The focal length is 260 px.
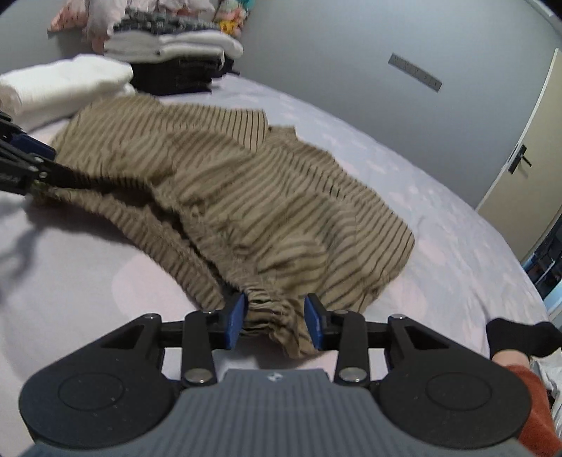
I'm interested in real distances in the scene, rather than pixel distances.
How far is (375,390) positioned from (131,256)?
0.179 metres

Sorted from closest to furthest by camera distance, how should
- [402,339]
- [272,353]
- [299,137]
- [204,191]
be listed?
[402,339] < [272,353] < [204,191] < [299,137]

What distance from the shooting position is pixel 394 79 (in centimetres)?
147.7

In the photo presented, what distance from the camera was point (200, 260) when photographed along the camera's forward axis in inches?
6.59

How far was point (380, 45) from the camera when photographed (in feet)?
4.568

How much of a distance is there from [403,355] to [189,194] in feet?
0.628

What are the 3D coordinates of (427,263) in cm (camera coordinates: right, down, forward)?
(22.9, 4.2, 35.1)

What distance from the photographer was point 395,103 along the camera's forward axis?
155.4cm

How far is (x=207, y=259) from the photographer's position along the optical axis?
16.4 centimetres

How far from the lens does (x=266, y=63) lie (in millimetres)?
1716

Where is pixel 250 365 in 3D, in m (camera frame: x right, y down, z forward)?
(-0.016, 0.077, 0.141)

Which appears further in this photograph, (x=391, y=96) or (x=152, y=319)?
(x=391, y=96)

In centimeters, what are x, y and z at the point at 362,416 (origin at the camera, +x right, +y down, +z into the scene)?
(1.7, 3.6, 4.1)

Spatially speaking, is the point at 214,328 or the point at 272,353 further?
the point at 272,353

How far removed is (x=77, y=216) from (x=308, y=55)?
1.989 meters

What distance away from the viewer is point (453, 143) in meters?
1.502

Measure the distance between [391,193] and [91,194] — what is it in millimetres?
543

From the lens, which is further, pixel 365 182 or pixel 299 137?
pixel 299 137

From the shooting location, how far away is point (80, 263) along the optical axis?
0.145 m

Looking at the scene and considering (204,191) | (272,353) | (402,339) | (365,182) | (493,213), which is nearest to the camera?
(402,339)

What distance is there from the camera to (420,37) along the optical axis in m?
1.249

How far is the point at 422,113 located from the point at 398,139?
28.1 cm

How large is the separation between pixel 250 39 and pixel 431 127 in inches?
61.12
